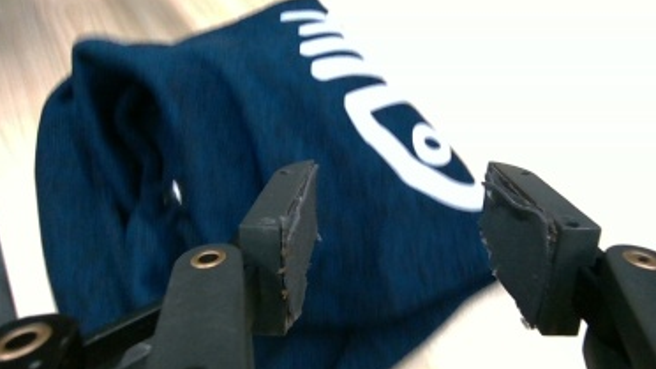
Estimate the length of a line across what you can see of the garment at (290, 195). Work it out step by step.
Real size ≈ 19.2 cm
Opposite edges: (44, 246), (461, 161)
Apparent size = √((461 − 44)² + (246 − 161)²) = 426 px
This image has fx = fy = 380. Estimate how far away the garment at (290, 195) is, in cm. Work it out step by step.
Depth = focal length × real size / apparent size = 380 × 19.2 / 426 = 17.1 cm
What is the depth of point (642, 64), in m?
0.283
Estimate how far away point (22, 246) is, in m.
0.179
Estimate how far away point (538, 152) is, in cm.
23.1
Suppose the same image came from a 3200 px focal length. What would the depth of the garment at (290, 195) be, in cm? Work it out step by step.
Depth = focal length × real size / apparent size = 3200 × 19.2 / 426 = 144.2 cm
